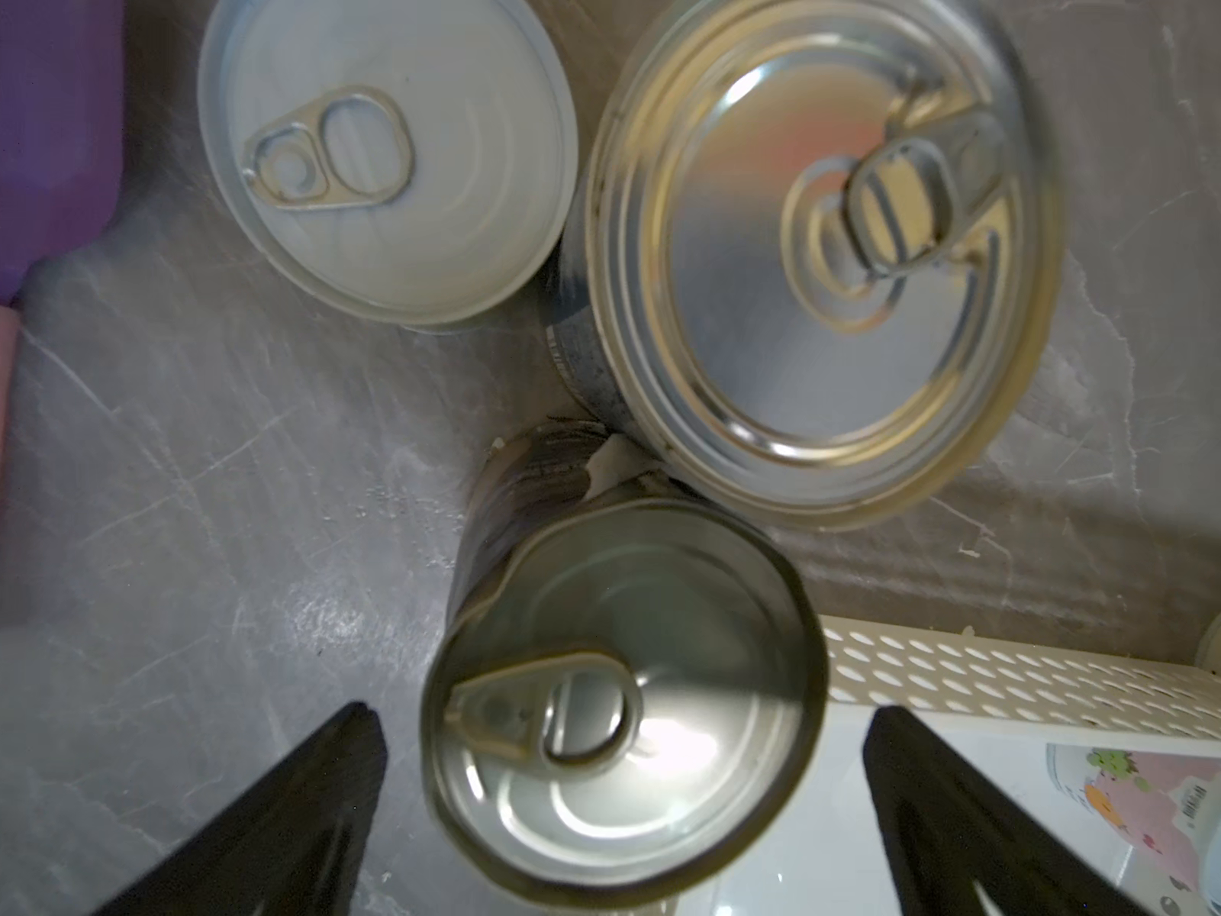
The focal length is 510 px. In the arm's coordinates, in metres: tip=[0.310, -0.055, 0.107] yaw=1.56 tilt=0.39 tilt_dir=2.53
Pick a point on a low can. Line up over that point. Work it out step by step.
Low can: pixel (388, 159)
Spot straight below the gripper: (616, 733)
Offset right in the picture: about -0.041 m
Offset up in the picture: about 0.105 m
Picture right, in the arm's axes = (cos(yaw), sin(yaw)) = (cos(1.56), sin(1.56)) = (0.011, 1.000)
Picture up, in the arm's axes = (-sin(yaw), cos(yaw)) = (-1.000, 0.011)
Move = offset right * picture right + offset up * picture up = -0.041 * (0.011, 1.000) + 0.105 * (-1.000, 0.011) = (-0.105, -0.040) m
Target = tip + move = (0.310, -0.055) + (-0.105, -0.040) = (0.205, -0.095) m
Length of the move = sqrt((-0.105)^2 + (-0.040)^2) = 0.112 m
Lined up before moving (within 0.02 m)? 0.112 >= 0.02, so no
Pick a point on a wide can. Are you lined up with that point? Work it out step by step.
Wide can: pixel (821, 270)
Spot straight below the gripper: (616, 733)
Offset right in the picture: about 0.034 m
Offset up in the picture: about 0.078 m
Picture right, in the arm's axes = (cos(yaw), sin(yaw)) = (cos(1.56), sin(1.56)) = (0.011, 1.000)
Picture up, in the arm's axes = (-sin(yaw), cos(yaw)) = (-1.000, 0.011)
Move = offset right * picture right + offset up * picture up = 0.034 * (0.011, 1.000) + 0.078 * (-1.000, 0.011) = (-0.078, 0.035) m
Target = tip + move = (0.310, -0.055) + (-0.078, 0.035) = (0.232, -0.020) m
Length of the move = sqrt((-0.078)^2 + 0.035^2) = 0.085 m
Lined up (within 0.02 m)? 0.085 >= 0.02, so no
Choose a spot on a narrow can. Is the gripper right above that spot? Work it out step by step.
Narrow can: pixel (633, 634)
Spot straight below the gripper: (616, 733)
Offset right in the picture: about 0.002 m
Offset up in the picture: about 0.020 m
Picture right, in the arm's axes = (cos(yaw), sin(yaw)) = (cos(1.56), sin(1.56)) = (0.011, 1.000)
Picture up, in the arm's axes = (-sin(yaw), cos(yaw)) = (-1.000, 0.011)
Move = offset right * picture right + offset up * picture up = 0.002 * (0.011, 1.000) + 0.020 * (-1.000, 0.011) = (-0.020, 0.002) m
Target = tip + move = (0.310, -0.055) + (-0.020, 0.002) = (0.290, -0.053) m
Length of the move = sqrt((-0.020)^2 + 0.002^2) = 0.02010 m
Lined up (within 0.02 m)? 0.02010 >= 0.02, so no
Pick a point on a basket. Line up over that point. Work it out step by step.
Basket: pixel (989, 672)
Spot straight below the gripper: (616, 733)
Offset right in the picture: about 0.152 m
Offset up in the picture: about -0.042 m (as if seen from straight overhead; perspective puts the point's pixel above the landing spot)
Picture right, in the arm's axes = (cos(yaw), sin(yaw)) = (cos(1.56), sin(1.56)) = (0.011, 1.000)
Picture up, in the arm's axes = (-sin(yaw), cos(yaw)) = (-1.000, 0.011)
Move = offset right * picture right + offset up * picture up = 0.152 * (0.011, 1.000) + (-0.042) * (-1.000, 0.011) = (0.044, 0.152) m
Target = tip + move = (0.310, -0.055) + (0.044, 0.152) = (0.354, 0.097) m
Length of the move = sqrt(0.044^2 + 0.152^2) = 0.158 m
Lined up before moving (within 0.02 m)? 0.158 >= 0.02, so no
